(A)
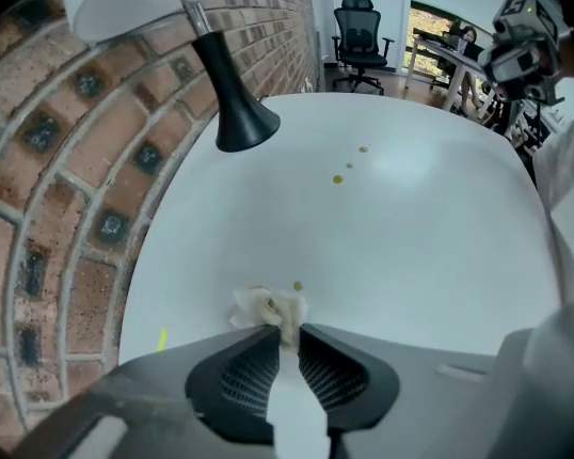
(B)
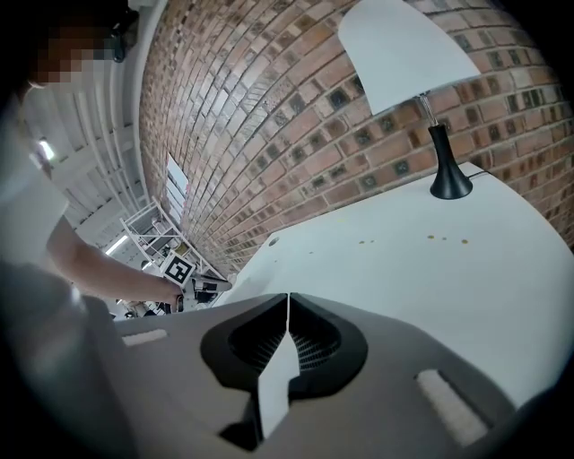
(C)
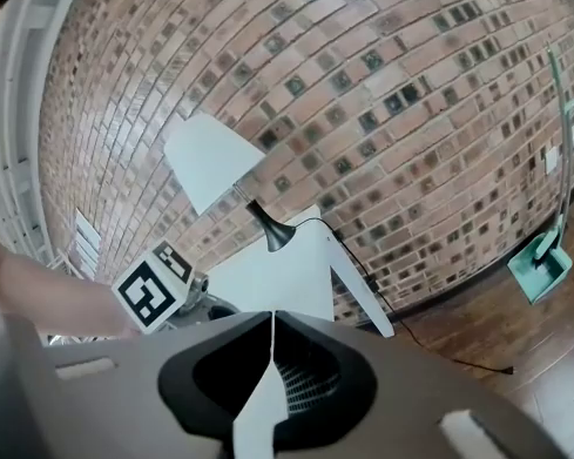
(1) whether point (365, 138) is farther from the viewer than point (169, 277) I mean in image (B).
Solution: yes
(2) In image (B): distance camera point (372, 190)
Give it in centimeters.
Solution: 36.5 centimeters
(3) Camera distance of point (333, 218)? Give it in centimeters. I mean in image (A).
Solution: 13.7 centimeters
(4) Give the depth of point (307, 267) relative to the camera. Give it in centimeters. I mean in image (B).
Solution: 30.9 centimeters
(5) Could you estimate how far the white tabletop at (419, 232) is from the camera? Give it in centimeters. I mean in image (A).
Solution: 11.9 centimeters
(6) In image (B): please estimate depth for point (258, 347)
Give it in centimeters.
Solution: 7.0 centimeters
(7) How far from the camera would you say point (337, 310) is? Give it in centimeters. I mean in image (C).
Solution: 78.8 centimeters
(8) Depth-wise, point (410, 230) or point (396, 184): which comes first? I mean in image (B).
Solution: point (410, 230)
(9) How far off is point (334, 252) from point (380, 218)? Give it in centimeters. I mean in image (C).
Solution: 18.0 centimeters
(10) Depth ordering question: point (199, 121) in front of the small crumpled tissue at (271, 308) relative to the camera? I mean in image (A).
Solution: no
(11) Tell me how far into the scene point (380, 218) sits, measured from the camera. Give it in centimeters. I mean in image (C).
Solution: 52.7 centimeters
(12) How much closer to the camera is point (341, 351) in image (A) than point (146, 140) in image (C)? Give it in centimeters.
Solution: 42.1 centimeters
